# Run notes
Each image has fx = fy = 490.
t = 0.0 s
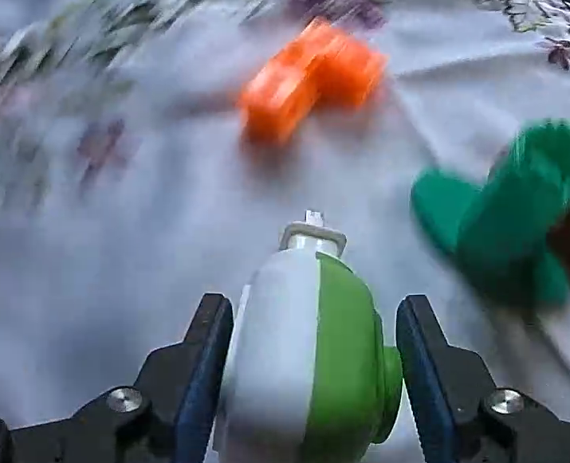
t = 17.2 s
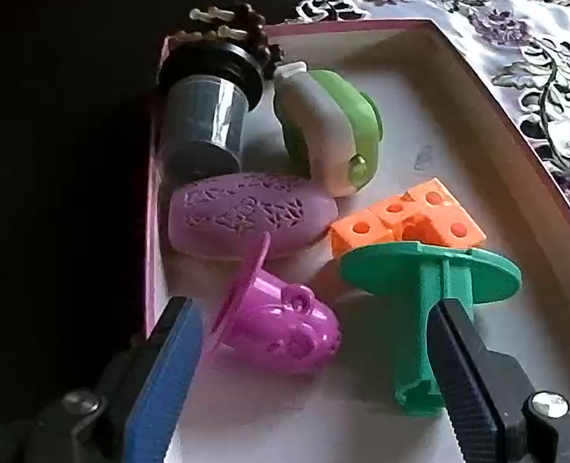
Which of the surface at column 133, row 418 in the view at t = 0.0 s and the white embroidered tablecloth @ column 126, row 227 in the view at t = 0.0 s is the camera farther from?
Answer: the white embroidered tablecloth @ column 126, row 227 in the view at t = 0.0 s
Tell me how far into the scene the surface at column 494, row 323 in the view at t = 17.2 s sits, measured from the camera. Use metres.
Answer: about 0.197 m
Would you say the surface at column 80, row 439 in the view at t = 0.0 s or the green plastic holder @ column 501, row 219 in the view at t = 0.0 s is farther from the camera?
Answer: the green plastic holder @ column 501, row 219 in the view at t = 0.0 s
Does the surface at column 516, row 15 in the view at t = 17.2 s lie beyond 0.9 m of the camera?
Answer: no
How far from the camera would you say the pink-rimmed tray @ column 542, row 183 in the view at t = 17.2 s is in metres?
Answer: about 0.217 m
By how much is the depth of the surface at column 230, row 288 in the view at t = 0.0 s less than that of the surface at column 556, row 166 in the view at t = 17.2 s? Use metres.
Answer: 0.104 m
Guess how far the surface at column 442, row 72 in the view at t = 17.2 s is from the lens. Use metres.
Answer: about 0.297 m
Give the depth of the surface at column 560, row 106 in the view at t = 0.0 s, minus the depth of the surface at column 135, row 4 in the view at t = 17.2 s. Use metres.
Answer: -0.147 m
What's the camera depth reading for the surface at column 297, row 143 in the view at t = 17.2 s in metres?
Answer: about 0.235 m
